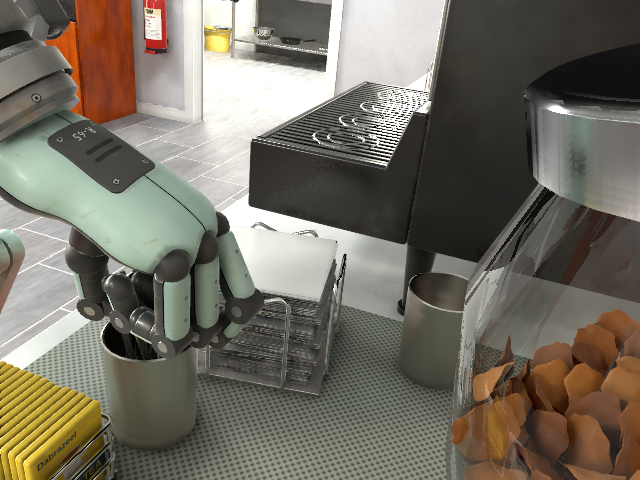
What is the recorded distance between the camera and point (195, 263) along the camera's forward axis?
0.933ft

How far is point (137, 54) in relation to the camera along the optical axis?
440.9 centimetres

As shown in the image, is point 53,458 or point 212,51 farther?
point 212,51

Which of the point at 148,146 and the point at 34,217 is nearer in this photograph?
the point at 34,217

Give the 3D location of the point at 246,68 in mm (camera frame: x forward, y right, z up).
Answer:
(6560, -816, 1905)

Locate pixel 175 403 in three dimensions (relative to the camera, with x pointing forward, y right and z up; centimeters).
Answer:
(44.6, -10.9, -12.4)

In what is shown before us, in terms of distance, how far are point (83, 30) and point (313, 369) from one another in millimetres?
3971

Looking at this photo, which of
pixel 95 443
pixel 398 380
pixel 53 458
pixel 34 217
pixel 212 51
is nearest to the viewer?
pixel 53 458

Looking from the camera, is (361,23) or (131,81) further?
(131,81)

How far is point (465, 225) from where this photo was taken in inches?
22.16

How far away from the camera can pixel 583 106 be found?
0.465 ft

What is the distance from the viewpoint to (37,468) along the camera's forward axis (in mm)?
355

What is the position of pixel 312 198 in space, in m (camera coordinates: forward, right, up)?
(0.614, -0.008, 0.043)

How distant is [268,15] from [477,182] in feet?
24.228

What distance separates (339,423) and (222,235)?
0.264m

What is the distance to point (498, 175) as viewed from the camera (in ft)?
1.749

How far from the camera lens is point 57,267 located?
243.7 cm

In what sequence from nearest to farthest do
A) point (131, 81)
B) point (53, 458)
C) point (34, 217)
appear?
point (53, 458) → point (34, 217) → point (131, 81)

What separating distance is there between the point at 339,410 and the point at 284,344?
0.252 feet

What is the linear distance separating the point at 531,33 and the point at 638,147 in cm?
39.6

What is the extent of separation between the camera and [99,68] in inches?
161.29

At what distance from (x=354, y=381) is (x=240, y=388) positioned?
10.6 cm

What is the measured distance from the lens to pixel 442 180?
55.4 centimetres
